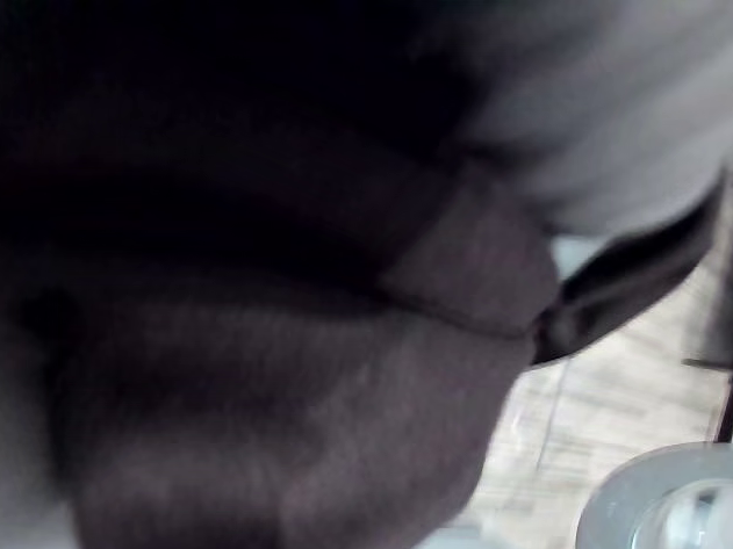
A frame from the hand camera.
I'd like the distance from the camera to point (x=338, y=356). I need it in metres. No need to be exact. 0.06 m.
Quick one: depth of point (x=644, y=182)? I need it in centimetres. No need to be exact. 6 cm.
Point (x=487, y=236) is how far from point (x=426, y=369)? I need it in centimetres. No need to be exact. 3 cm.
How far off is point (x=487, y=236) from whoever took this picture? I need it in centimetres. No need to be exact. 6 cm.
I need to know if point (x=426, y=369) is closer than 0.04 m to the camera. No.
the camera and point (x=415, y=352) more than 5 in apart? No.
